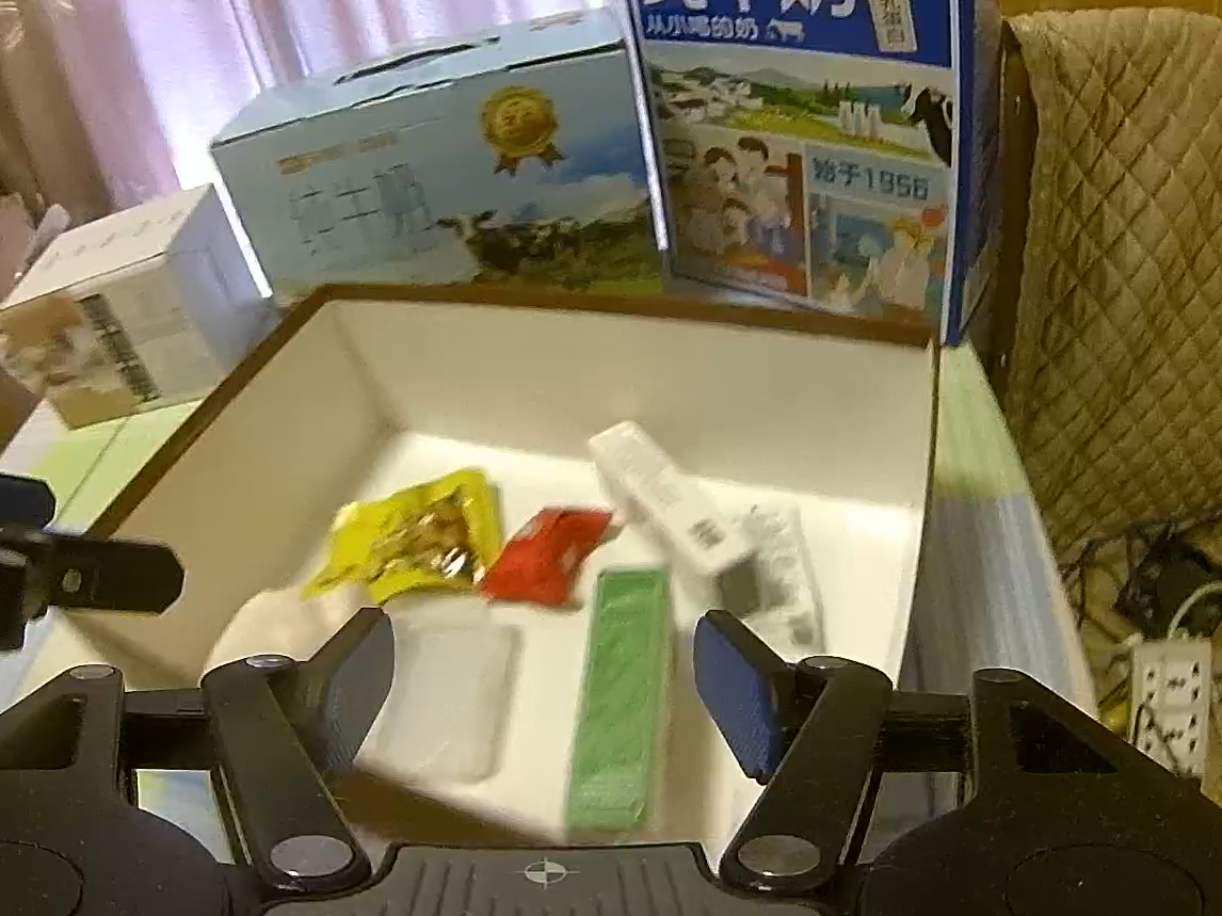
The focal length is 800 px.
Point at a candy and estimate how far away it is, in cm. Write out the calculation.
Pixel: (543, 556)
Opposite edges: (515, 535), (577, 570)
Apparent span = √((577 - 515)² + (570 - 535)²) = 71 px
Real span ≈ 3.6 cm
Depth = focal length · real span / apparent span = 800 · 3.6 / 71 = 40.6 cm
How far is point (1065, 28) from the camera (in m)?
0.41
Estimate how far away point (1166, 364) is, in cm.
53.1
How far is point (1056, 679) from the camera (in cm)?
29.6
